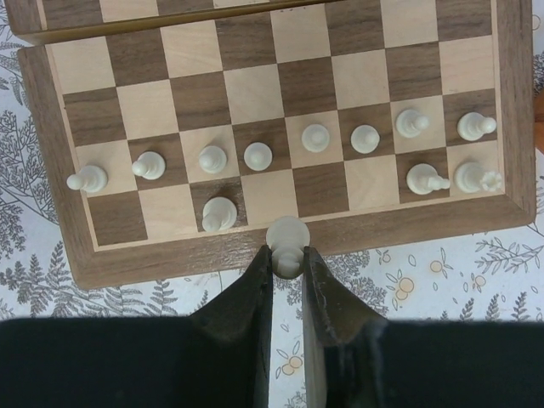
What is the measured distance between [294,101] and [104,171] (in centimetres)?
11.8

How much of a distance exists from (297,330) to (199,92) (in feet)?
0.557

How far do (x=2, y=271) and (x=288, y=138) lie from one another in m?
0.215

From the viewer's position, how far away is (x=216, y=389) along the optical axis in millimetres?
51

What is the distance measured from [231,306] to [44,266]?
22.7 cm

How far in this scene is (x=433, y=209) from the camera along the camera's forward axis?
217 mm

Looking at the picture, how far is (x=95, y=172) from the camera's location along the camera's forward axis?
0.215m

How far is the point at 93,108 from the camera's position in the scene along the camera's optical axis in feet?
0.703

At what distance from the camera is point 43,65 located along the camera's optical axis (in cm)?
21.1

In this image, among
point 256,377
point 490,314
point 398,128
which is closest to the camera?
point 256,377

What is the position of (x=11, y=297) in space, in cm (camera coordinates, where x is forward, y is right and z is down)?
(26.1, -18.0, 6.4)

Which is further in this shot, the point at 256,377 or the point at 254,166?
the point at 254,166

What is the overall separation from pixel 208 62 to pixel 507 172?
18.7cm

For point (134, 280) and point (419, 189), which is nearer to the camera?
point (419, 189)

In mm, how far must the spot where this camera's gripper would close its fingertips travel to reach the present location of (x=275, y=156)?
82

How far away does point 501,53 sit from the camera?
20.2 cm

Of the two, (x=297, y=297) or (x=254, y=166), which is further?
(x=297, y=297)

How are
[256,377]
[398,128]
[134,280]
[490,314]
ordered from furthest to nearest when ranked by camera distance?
[490,314] → [134,280] → [398,128] → [256,377]

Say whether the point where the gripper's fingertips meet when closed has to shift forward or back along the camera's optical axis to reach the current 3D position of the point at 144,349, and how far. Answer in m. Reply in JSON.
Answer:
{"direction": "back", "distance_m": 0.116}

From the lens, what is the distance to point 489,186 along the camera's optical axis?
0.622 ft

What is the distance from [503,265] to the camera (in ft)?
0.807

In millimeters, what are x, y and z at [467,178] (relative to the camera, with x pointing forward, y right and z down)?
(205, 112, -15)

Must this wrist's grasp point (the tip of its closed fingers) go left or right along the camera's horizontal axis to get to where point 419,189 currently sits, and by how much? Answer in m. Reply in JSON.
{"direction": "right", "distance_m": 0.079}

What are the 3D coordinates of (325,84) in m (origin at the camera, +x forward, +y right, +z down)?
(0.208, 0.031, -0.068)

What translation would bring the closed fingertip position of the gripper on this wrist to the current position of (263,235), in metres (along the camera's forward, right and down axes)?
(0.074, -0.012, -0.001)

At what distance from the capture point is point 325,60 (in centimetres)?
20.6

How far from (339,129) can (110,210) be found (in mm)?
144
